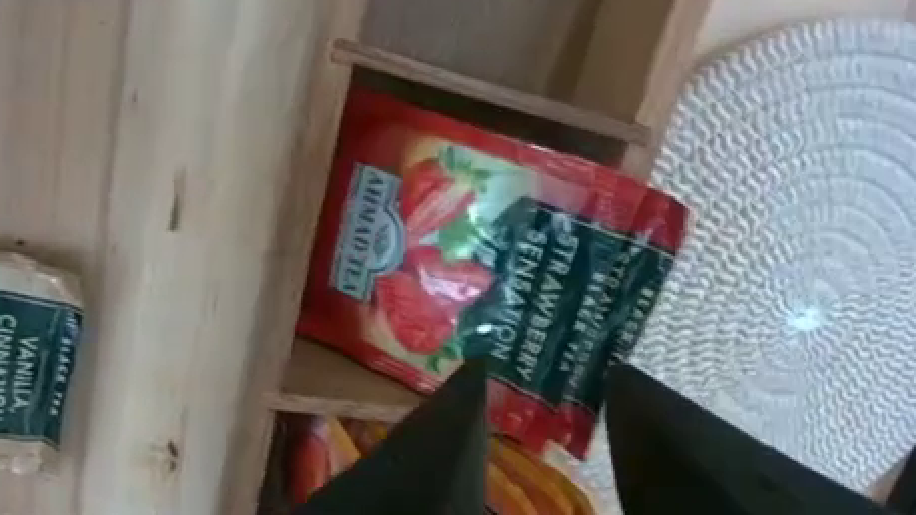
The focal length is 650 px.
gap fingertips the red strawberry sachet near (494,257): 5cm
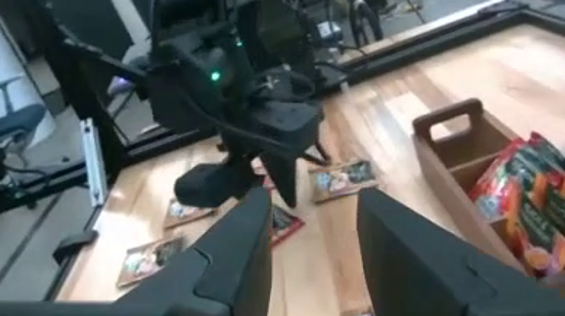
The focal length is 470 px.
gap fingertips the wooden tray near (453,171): 33cm
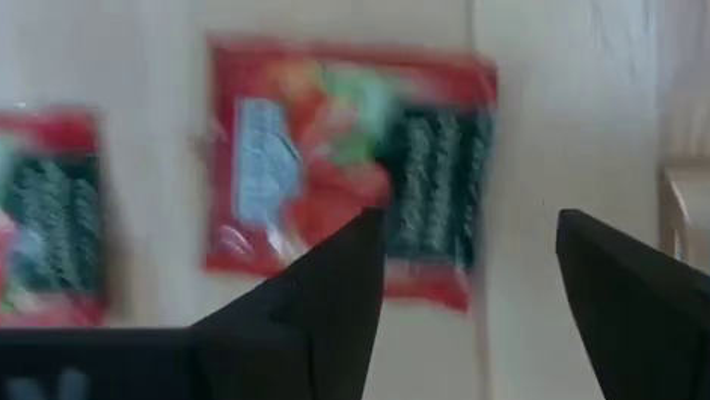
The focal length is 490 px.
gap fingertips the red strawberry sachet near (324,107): 5cm
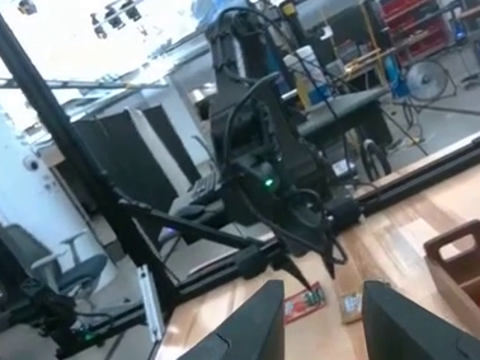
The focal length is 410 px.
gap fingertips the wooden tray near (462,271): 42cm
